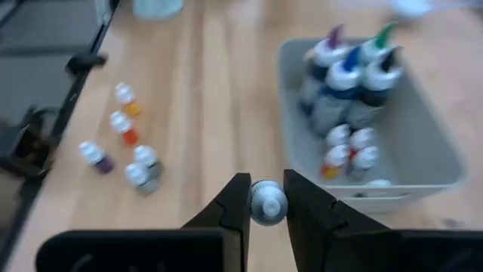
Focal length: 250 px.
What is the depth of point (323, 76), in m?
0.261
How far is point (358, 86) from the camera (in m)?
0.244
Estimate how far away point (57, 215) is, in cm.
25.9
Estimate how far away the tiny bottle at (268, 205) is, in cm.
9.2
